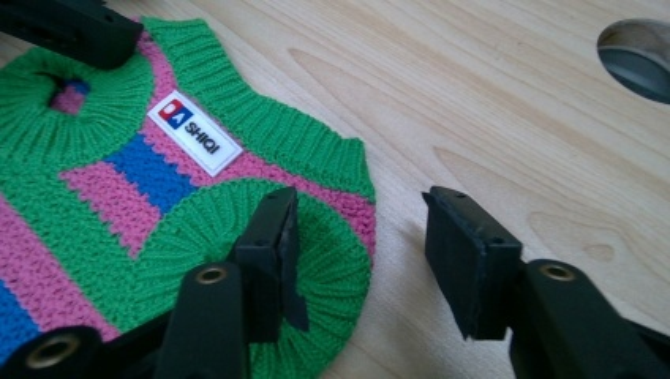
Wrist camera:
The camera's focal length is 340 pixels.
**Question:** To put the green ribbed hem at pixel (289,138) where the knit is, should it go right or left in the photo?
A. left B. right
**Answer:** A

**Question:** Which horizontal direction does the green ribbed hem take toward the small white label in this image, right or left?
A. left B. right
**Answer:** A

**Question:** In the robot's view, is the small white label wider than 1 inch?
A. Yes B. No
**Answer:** B

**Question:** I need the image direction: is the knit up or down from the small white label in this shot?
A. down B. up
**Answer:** A

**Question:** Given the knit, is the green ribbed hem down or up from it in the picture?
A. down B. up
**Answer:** B

